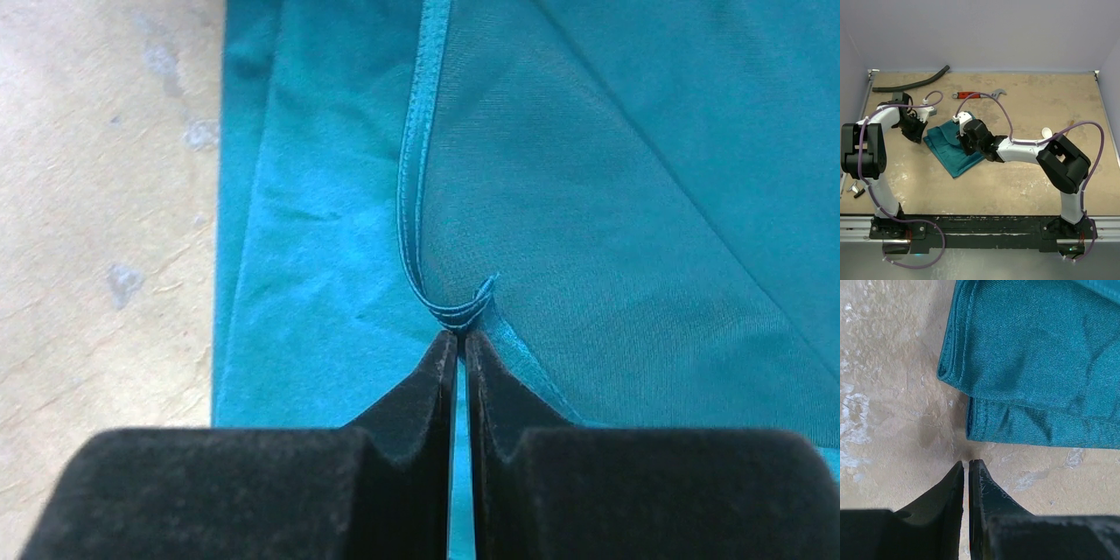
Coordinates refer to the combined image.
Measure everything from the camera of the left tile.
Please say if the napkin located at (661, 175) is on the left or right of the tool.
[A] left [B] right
[B]
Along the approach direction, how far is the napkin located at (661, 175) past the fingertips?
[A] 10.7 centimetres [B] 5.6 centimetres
[B]
